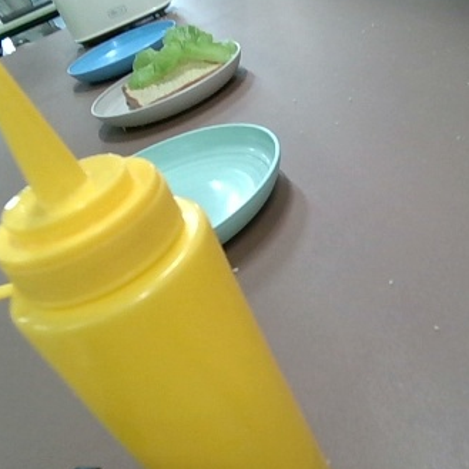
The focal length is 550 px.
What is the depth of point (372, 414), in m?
0.235
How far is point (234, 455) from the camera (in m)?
0.138
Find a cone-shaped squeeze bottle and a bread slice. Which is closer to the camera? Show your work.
Cone-shaped squeeze bottle: at (127, 298), depth ≈ 10.4 cm
Bread slice: at (194, 70), depth ≈ 67.5 cm
Depths: 10.4 < 67.5
Closer to the camera: cone-shaped squeeze bottle
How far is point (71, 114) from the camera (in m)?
0.787
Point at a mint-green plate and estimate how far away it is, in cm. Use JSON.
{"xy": [223, 167], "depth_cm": 45.6}
